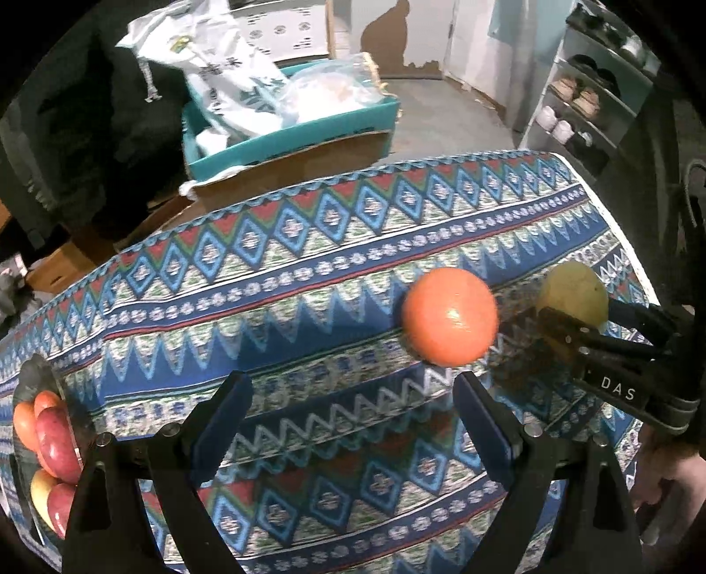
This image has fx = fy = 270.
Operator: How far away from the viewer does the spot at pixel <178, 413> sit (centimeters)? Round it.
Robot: 15 cm
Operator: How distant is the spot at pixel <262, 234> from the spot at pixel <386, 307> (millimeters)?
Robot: 117 mm
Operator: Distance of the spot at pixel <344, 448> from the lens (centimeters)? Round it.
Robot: 16 cm
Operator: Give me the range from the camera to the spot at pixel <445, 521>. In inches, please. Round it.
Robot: 5 in
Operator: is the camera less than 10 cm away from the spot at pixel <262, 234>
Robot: No
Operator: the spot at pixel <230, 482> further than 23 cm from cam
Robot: No
